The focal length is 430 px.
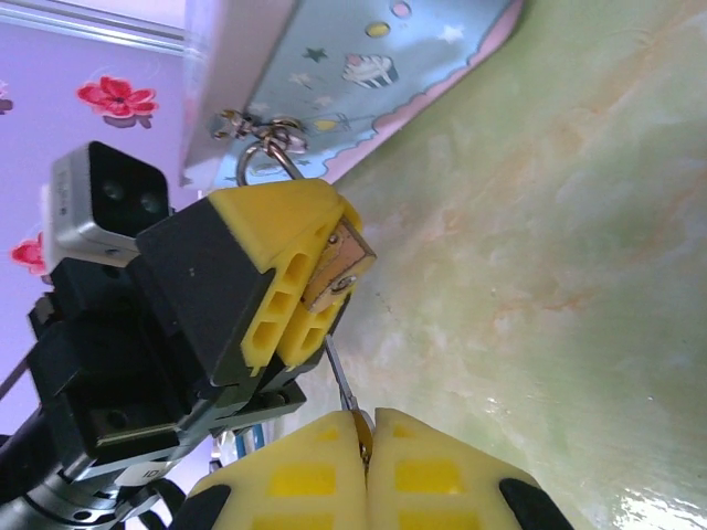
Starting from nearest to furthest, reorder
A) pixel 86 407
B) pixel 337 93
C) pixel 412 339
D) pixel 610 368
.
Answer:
pixel 610 368
pixel 86 407
pixel 337 93
pixel 412 339

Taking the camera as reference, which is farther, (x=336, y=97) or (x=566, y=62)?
(x=336, y=97)

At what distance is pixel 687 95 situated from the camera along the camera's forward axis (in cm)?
8.4

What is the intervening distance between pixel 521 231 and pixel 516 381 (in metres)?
0.043

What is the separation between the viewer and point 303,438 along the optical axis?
0.077 metres

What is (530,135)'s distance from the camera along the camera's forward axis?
0.118 m

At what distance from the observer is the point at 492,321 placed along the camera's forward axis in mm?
132

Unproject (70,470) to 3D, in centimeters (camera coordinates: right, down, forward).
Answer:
(-7.7, 5.5, 11.4)

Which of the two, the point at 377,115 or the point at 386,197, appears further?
the point at 386,197

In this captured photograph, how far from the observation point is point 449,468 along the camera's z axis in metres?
0.068

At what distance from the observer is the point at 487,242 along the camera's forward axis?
13.4 centimetres

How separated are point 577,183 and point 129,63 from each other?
834mm

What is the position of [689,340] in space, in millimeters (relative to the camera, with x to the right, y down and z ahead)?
(66, 15, 84)

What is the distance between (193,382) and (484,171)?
0.367ft

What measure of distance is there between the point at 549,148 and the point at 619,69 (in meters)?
0.023

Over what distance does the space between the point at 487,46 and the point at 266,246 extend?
88 mm

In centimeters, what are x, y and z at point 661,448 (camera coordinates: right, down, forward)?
(6.3, 3.8, 8.8)

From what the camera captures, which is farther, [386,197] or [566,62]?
[386,197]

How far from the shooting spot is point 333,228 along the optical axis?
0.144 m

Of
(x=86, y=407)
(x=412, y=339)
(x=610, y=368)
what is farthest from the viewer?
(x=412, y=339)

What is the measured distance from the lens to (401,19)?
0.113m

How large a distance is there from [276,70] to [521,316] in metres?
0.103

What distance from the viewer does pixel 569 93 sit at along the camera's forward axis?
0.108 metres
